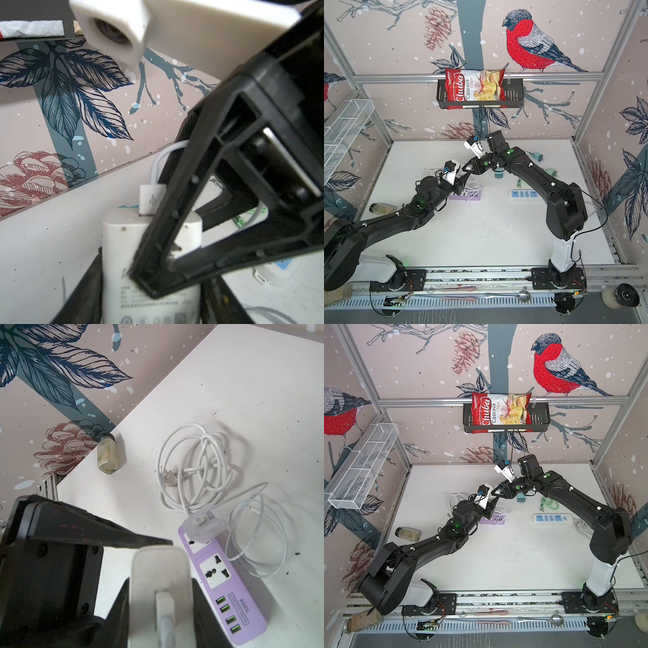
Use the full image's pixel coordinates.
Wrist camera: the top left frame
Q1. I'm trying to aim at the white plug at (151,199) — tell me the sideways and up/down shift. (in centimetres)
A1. 0 right, then 3 up

